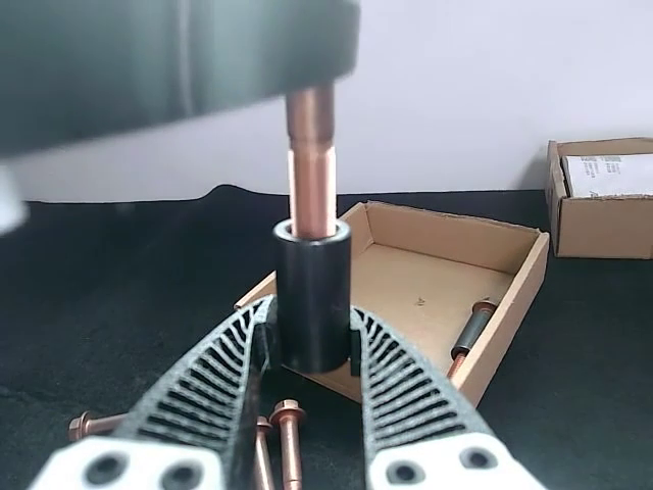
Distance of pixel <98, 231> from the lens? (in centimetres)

~56.8 centimetres.

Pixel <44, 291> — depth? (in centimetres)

~45.9 centimetres.

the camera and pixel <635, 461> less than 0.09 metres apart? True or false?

False.

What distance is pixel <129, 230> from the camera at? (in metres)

~0.552 metres.

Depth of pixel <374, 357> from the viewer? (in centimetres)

~10.8 centimetres.

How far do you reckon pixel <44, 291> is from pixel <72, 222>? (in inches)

~7.2 inches.

